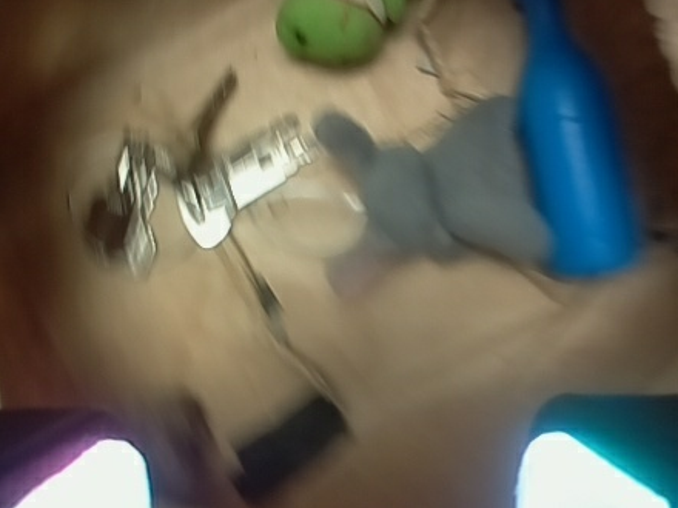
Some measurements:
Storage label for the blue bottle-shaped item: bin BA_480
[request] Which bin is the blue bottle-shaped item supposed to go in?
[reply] Bin BA_480
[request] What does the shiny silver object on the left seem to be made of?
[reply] It seems to be made of shiny metal.
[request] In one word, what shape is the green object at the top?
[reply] Oval
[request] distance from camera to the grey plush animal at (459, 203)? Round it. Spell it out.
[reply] Seventeen centimetres
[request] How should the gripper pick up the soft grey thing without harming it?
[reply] Close the gripper gently around its body, since it looks soft and easy to squash.
